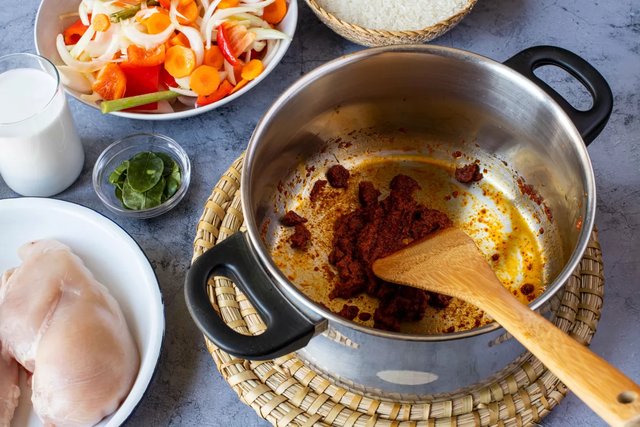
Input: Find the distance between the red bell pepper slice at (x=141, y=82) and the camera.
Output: 68.5 cm
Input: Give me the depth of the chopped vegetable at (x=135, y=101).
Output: 66.6 cm
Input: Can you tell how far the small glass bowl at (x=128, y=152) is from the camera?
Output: 68.8 cm
